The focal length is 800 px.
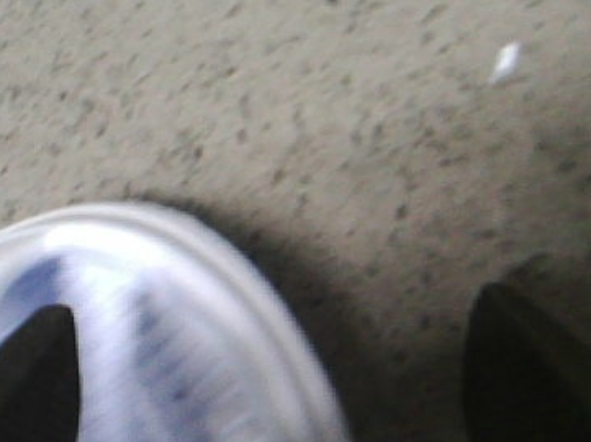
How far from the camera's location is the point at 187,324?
132mm

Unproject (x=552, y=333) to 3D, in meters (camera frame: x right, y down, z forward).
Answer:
(0.031, 0.013, 0.100)

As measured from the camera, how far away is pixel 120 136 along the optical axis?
0.577 ft

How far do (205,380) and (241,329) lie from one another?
14mm

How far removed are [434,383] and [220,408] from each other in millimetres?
35

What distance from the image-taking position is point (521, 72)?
5.44 inches

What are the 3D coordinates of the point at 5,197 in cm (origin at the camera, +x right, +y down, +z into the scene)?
(-6.8, -0.6, 18.7)

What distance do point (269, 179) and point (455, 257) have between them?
0.040 m

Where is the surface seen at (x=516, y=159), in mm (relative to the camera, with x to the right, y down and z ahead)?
(37, -10, 136)

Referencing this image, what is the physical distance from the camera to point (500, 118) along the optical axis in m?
0.138

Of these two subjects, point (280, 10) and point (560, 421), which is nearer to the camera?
point (560, 421)

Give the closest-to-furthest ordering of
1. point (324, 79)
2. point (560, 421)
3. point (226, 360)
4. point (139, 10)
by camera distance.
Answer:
point (560, 421), point (226, 360), point (324, 79), point (139, 10)

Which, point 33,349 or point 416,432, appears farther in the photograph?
point 416,432

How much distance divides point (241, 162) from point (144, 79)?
1.34 inches

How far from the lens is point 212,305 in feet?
0.412

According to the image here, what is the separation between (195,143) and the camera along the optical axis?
0.546 ft

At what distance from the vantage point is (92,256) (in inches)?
5.67

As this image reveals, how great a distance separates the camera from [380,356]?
0.461 feet

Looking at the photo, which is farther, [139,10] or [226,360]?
[139,10]

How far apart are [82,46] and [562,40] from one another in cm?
10.9

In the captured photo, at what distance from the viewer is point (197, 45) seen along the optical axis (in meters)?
0.171

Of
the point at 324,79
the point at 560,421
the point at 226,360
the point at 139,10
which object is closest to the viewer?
the point at 560,421
